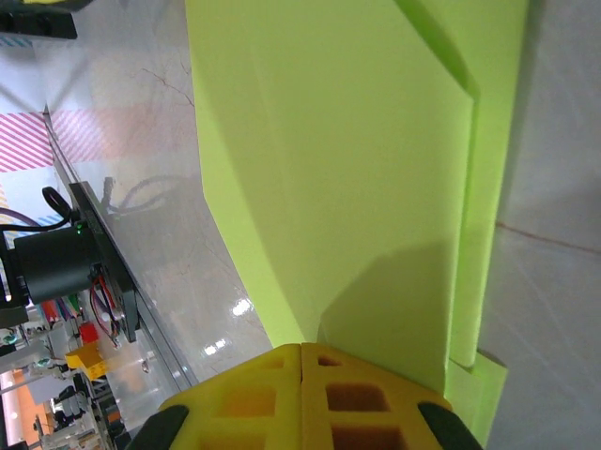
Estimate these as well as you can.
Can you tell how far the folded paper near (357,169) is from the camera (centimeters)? 7 centimeters
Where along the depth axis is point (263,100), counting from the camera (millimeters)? 82 millimeters
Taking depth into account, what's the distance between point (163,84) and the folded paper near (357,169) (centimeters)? 10 centimeters
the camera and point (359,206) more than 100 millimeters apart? No
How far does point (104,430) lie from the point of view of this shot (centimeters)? 283 centimeters
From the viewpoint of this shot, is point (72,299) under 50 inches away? Yes
